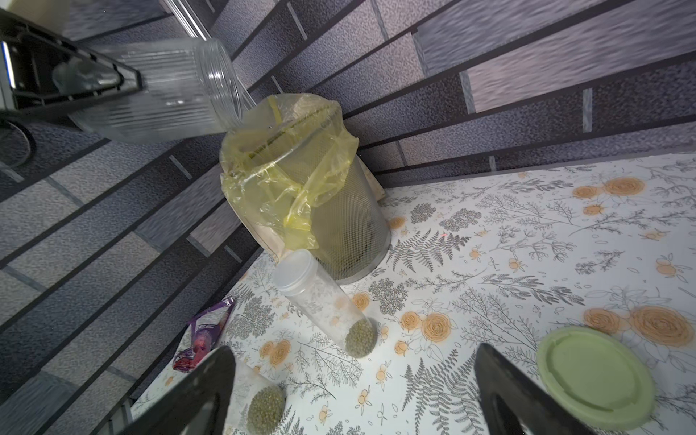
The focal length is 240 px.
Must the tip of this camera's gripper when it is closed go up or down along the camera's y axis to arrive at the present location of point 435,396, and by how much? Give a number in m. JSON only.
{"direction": "down", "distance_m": 0.144}

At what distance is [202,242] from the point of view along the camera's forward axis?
0.713 m

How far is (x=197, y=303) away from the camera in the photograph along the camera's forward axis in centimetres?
70.5

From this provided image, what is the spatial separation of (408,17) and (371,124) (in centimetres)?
22.8

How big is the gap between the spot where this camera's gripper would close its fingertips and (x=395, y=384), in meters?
0.275

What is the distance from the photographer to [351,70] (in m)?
0.570

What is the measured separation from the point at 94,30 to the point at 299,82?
459 millimetres

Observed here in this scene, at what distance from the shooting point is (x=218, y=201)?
74.4 centimetres

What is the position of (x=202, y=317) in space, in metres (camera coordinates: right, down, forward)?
(-0.375, 0.229, 0.612)

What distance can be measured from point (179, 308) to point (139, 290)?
0.353ft

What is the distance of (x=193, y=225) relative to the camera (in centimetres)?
69.2

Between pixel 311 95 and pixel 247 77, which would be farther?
pixel 247 77

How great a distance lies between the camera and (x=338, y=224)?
0.420 metres

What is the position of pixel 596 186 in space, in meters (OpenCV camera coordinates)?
(0.378, -0.048, 0.375)

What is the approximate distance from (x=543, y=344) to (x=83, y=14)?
1007 millimetres

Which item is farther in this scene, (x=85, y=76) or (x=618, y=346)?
(x=618, y=346)

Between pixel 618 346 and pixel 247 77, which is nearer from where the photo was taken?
pixel 618 346

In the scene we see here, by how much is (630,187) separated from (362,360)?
0.453 meters

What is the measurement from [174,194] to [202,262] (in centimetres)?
19.3

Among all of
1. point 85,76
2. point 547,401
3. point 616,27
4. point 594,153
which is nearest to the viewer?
point 547,401

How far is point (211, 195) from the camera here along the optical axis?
73.1cm

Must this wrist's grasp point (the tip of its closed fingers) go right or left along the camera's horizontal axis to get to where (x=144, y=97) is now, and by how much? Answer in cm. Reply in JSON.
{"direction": "left", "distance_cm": 18.1}

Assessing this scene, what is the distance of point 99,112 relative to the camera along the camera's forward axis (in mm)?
208

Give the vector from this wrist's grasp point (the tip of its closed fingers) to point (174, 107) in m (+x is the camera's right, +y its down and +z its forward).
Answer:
(-0.163, -0.146, 0.128)

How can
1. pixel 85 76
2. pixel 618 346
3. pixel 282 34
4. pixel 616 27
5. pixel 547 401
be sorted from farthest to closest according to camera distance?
pixel 282 34, pixel 616 27, pixel 618 346, pixel 85 76, pixel 547 401

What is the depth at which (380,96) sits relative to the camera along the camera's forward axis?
0.576 meters

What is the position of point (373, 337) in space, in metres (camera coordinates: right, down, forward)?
(0.034, 0.168, 0.372)
